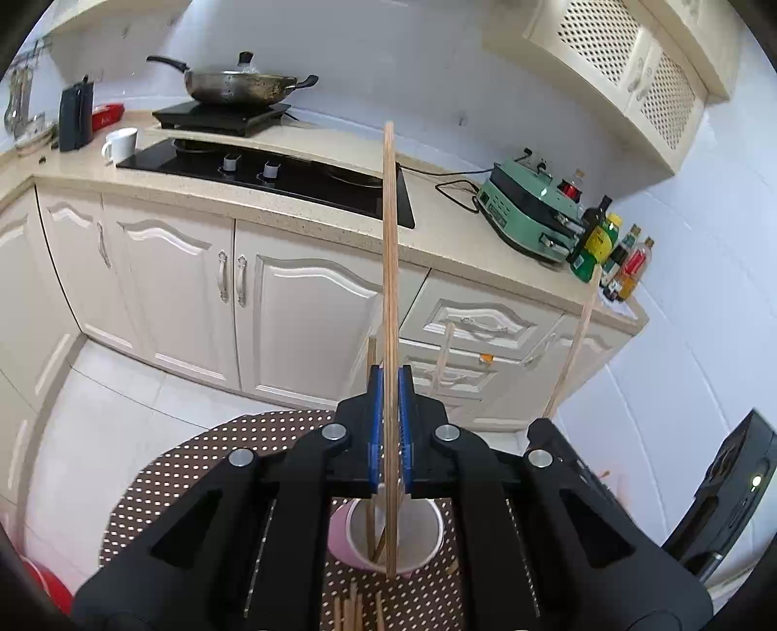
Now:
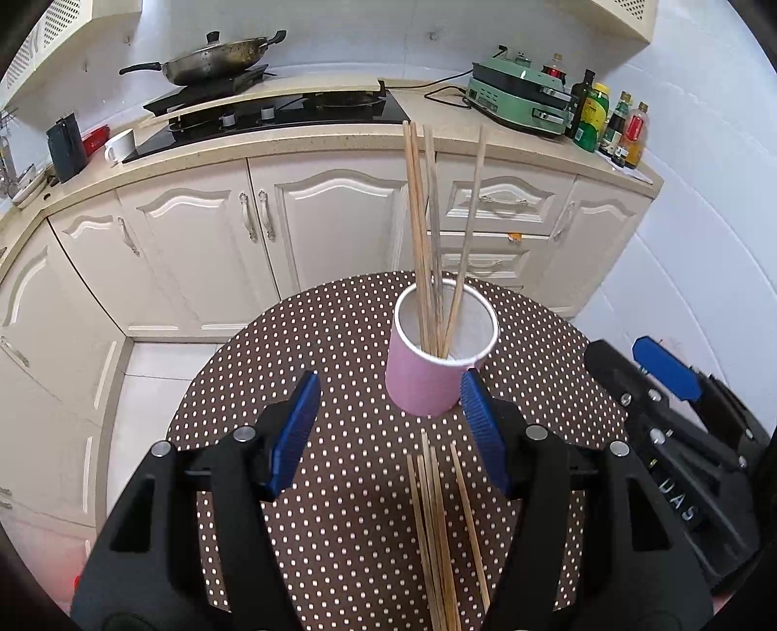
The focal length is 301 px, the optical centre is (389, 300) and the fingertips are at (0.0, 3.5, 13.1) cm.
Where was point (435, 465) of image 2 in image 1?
[360, 608]
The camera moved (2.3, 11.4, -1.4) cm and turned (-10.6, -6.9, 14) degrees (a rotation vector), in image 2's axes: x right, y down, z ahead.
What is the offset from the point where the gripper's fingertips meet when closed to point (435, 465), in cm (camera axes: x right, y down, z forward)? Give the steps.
In image 1: (360, 608)
Lens distortion: too large to triangulate
Depth by eye ≈ 23.6 cm
Right of the camera ≈ 4.1 cm
Down from the camera ≈ 14.7 cm
From the fingertips = (right, down, depth) - fingertips = (4.1, 14.7, 23.6) - (0.0, 3.5, 13.1) = (4.1, 11.2, 10.5) cm
Would closing now pinch that exact spot? no
